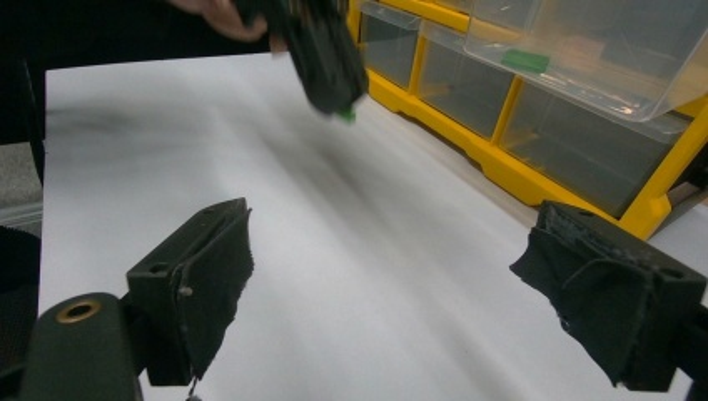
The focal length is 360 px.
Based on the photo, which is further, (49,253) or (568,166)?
(568,166)

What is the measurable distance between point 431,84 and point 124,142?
305 mm

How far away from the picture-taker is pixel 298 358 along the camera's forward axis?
18.9 centimetres

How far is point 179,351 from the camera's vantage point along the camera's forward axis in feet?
0.212

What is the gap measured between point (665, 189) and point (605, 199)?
41mm

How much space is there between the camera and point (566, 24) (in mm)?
186

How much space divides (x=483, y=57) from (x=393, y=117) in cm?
19.4

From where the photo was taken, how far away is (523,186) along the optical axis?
0.303 meters

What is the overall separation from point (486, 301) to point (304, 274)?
0.379 feet

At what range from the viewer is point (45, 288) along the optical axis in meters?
0.210

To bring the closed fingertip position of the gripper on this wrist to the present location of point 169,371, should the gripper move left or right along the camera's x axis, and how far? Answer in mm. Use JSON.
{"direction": "left", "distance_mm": 43}

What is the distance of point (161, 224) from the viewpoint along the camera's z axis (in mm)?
256

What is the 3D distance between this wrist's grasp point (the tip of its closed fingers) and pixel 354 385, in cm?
10.8

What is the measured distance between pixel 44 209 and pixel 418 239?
271mm

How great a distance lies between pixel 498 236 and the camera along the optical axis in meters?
0.274

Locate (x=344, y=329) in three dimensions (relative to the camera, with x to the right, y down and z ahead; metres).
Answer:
(-0.004, 0.072, 0.203)

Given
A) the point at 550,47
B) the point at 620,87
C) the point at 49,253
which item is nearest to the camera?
the point at 620,87

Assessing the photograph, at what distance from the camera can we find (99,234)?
0.244 meters

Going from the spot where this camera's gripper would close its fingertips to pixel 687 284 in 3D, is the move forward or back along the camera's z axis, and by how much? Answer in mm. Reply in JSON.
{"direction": "back", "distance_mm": 48}

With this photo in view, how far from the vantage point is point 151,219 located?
25.9 cm

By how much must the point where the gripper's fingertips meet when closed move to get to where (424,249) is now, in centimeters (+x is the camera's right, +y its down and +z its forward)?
(4.2, 2.6, 14.4)

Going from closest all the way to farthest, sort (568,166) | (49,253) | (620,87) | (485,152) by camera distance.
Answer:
(620,87) → (49,253) → (568,166) → (485,152)

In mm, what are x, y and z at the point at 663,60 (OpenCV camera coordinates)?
(137, -62, 158)

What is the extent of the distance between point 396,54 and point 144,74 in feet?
1.037

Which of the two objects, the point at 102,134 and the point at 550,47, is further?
the point at 102,134

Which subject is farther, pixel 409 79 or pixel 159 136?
pixel 409 79

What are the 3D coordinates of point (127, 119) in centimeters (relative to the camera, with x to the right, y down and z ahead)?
(-22.8, -8.3, 36.5)
